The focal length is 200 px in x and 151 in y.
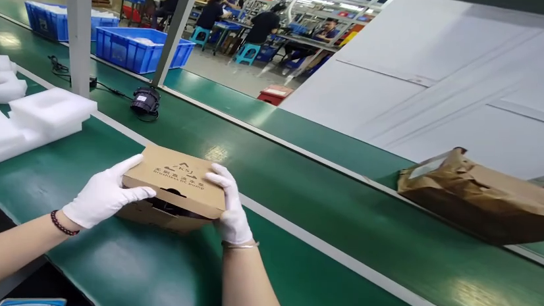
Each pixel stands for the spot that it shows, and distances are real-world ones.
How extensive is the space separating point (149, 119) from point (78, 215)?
0.578 m

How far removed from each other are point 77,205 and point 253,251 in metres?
0.286

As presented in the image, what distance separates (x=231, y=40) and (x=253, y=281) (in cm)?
527.5

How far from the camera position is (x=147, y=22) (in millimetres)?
4088

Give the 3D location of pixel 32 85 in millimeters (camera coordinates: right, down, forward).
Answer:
(-753, -344, 437)

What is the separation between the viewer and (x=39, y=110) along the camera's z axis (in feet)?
0.902

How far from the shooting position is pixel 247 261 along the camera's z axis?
0.342 m

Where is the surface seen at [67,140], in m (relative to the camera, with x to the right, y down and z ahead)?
(-0.485, -0.053, 0.378)

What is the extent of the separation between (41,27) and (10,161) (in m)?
1.269

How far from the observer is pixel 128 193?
0.227 metres

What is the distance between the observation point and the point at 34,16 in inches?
26.73

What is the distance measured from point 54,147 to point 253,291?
1.813ft

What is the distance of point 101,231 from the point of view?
302 millimetres

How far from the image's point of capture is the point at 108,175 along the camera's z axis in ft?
0.704

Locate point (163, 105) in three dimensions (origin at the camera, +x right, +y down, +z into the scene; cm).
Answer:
(-38.5, -26.8, 79.1)

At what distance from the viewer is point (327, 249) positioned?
601mm

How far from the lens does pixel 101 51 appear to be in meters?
0.821
